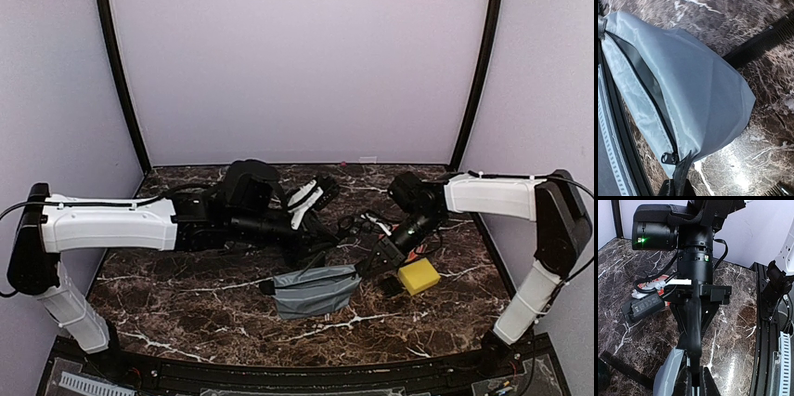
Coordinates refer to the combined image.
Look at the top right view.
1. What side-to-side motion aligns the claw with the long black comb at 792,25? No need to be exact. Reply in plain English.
12 centimetres right.
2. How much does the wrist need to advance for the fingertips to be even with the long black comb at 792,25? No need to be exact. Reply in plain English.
About 8 centimetres along the axis.
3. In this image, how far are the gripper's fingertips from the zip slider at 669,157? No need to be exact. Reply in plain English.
It measures 2 centimetres.
